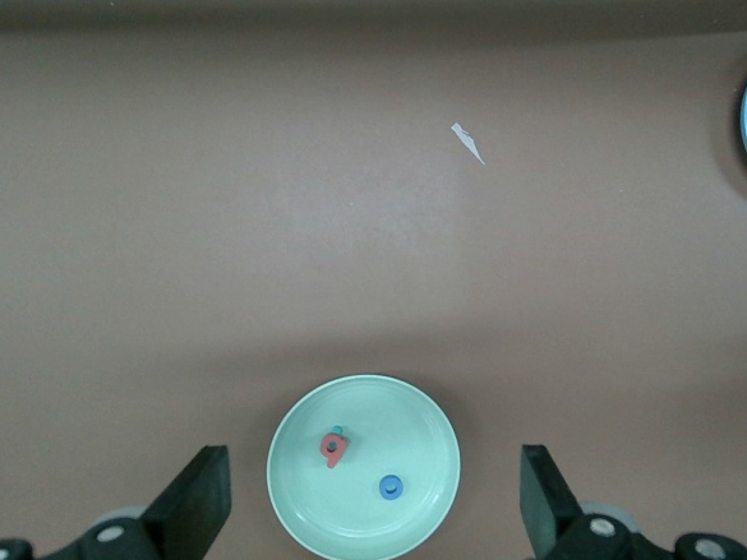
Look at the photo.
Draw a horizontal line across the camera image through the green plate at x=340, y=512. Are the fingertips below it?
No
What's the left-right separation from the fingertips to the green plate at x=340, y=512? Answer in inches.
Left 2.5 inches
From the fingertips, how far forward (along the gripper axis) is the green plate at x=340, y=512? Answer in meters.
0.345 meters
